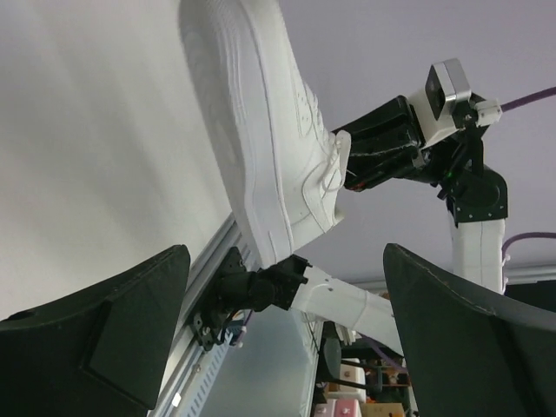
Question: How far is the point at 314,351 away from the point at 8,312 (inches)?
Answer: About 36.7 inches.

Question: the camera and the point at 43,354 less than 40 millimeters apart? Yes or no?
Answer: No.

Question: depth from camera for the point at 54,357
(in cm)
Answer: About 6.5 centimeters.

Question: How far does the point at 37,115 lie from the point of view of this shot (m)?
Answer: About 0.316 meters.

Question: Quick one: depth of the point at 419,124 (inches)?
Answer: About 13.6 inches.

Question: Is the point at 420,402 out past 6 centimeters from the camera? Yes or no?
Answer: Yes.

